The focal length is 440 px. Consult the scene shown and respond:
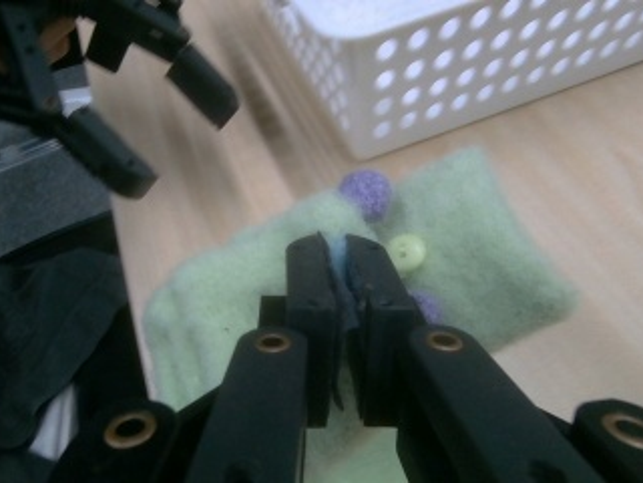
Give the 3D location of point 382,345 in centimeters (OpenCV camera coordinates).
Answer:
(1.0, 1.8, 7.6)

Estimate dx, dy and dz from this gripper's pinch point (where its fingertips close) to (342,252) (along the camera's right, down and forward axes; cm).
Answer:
(0.4, -0.4, -1.0)

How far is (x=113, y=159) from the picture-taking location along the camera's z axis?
0.17 metres

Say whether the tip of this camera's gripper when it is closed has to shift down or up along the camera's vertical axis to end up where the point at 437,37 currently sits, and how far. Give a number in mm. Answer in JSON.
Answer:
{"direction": "up", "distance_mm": 94}

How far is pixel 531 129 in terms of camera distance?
0.25 metres

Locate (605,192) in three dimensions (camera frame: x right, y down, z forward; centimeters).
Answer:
(14.0, -2.4, 22.5)

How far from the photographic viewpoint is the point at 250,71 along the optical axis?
305 mm

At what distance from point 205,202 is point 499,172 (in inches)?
6.29

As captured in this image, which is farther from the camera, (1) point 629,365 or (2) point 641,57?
(2) point 641,57

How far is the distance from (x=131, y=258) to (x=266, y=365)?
18.9cm

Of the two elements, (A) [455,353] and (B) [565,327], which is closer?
(A) [455,353]

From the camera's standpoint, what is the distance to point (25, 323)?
30.5 cm

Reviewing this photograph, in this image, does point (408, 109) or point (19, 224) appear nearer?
point (408, 109)

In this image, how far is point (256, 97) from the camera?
28.8 cm

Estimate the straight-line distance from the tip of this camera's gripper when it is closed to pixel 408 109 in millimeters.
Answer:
139

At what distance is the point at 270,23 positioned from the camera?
335mm

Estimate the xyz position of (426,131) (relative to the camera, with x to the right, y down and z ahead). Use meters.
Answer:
(0.057, -0.060, 0.244)

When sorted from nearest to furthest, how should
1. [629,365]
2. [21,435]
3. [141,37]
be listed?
[629,365], [141,37], [21,435]

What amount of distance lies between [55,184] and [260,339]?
4.145 feet

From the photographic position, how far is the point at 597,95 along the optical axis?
26.1cm

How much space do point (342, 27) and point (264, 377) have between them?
16.0cm

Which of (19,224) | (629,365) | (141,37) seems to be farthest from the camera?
(19,224)

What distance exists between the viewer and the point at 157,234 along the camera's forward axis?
0.23m

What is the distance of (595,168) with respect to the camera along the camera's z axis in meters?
0.23

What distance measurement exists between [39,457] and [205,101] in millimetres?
231

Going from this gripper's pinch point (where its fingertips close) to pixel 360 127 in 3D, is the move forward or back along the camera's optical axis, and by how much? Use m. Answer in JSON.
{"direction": "forward", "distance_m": 0.112}

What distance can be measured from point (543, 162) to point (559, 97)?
0.171ft
